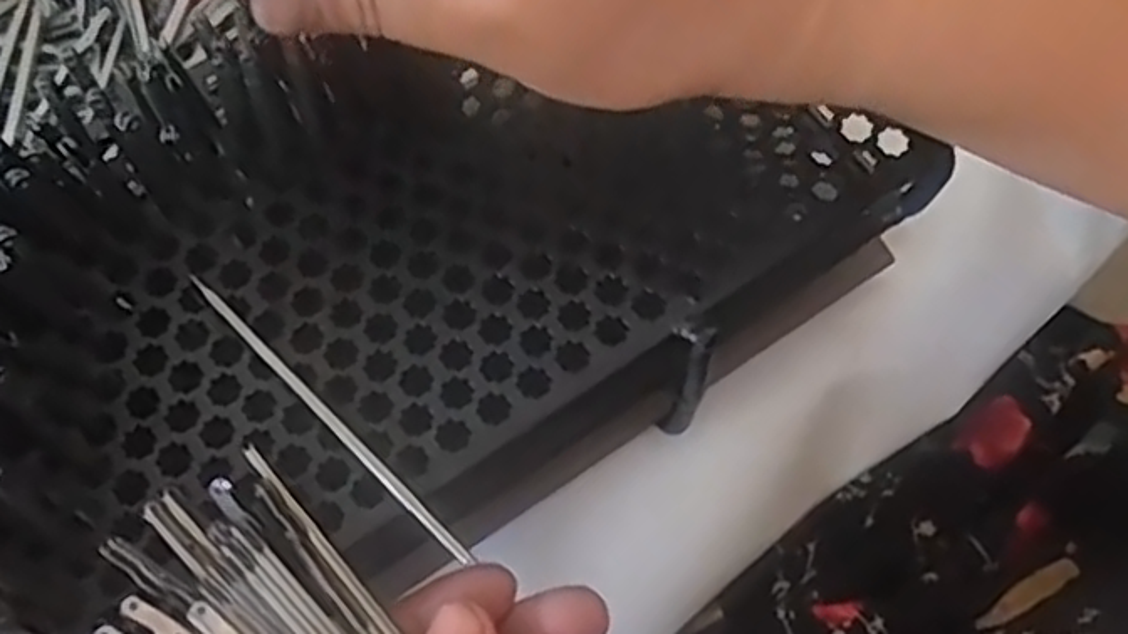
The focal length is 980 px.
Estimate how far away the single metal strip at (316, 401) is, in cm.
24.1
